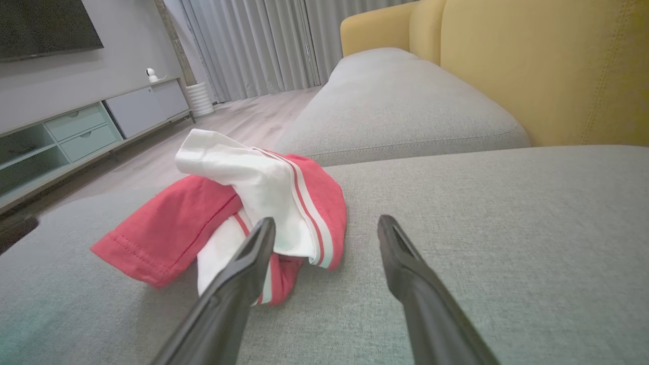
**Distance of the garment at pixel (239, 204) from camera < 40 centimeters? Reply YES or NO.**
YES

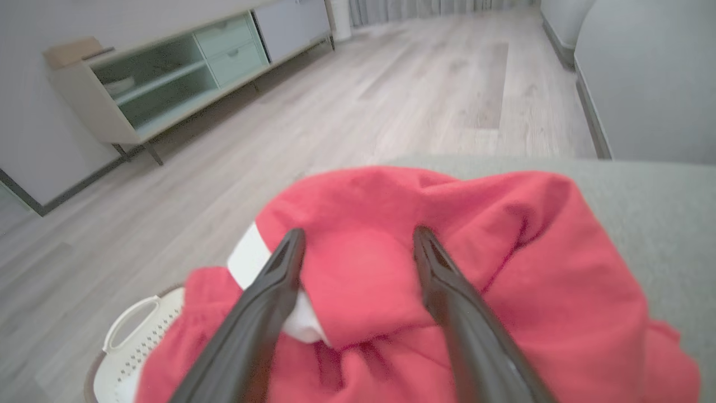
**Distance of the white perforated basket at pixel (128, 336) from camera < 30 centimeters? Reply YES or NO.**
NO

